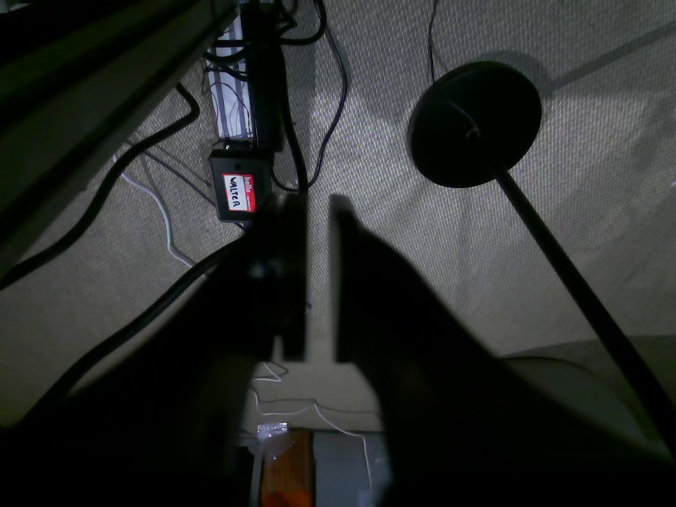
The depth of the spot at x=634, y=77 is 50.7 centimetres.
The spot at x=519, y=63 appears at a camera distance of 49.5 centimetres.
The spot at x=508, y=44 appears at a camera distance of 48.2 centimetres.
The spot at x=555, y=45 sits 48.4 centimetres from the camera.
